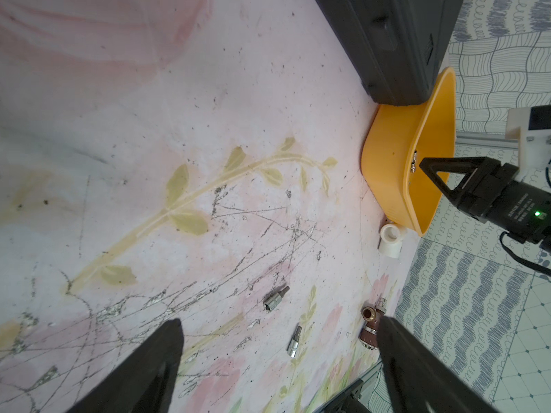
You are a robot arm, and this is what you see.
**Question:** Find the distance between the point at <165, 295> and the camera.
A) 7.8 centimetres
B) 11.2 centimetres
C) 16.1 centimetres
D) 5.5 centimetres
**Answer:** C) 16.1 centimetres

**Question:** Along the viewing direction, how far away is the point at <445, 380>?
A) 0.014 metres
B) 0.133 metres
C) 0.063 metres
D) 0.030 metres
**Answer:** C) 0.063 metres

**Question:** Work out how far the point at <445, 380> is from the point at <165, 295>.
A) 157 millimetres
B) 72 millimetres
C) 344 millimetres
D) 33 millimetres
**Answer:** A) 157 millimetres

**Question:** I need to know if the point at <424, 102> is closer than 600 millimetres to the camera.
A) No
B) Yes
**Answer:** B) Yes

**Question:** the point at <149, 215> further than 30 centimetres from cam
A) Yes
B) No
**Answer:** B) No

